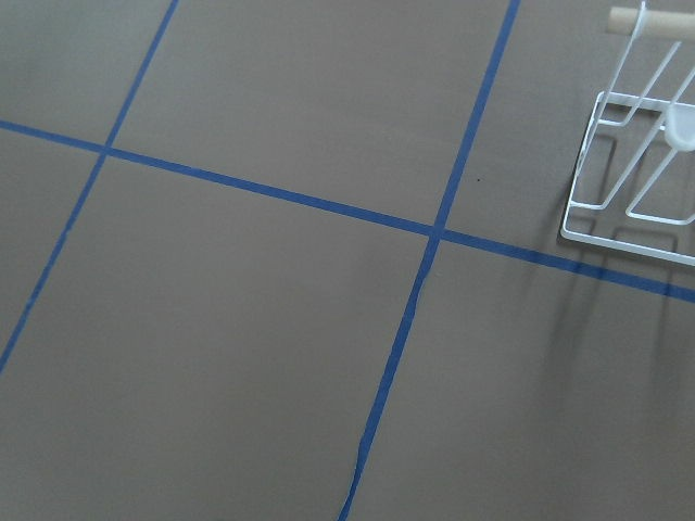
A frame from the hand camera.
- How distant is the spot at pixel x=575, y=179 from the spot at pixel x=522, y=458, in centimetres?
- Roughly 22.8 centimetres.
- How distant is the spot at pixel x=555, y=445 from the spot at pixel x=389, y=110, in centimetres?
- Roughly 32.9 centimetres.
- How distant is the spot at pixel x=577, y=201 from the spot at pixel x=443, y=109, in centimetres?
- Roughly 15.0 centimetres.
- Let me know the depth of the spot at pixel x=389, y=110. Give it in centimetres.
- Roughly 49.2 centimetres.
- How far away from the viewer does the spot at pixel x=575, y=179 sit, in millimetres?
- Roughly 418 millimetres.
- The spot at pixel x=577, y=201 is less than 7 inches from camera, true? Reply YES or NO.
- NO.
